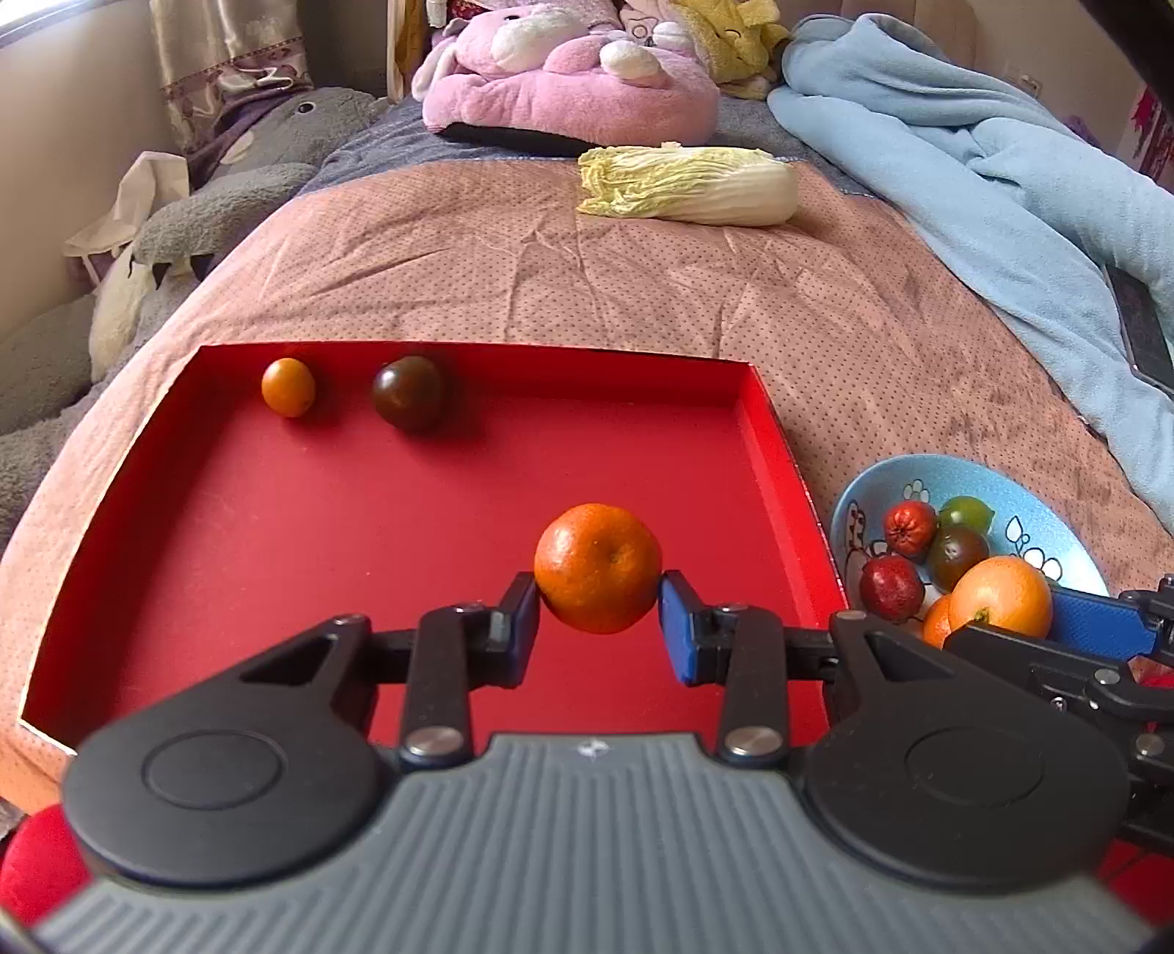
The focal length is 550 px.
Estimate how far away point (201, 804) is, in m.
0.04
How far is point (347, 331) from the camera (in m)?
0.33
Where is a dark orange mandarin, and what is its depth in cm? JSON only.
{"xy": [599, 577], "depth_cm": 13.9}
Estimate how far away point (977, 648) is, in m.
0.11
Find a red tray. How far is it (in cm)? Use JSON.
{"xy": [257, 551], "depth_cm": 21.5}
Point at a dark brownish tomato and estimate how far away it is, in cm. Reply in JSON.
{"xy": [408, 391], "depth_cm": 25.9}
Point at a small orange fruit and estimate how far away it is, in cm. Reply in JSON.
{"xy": [288, 387], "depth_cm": 25.9}
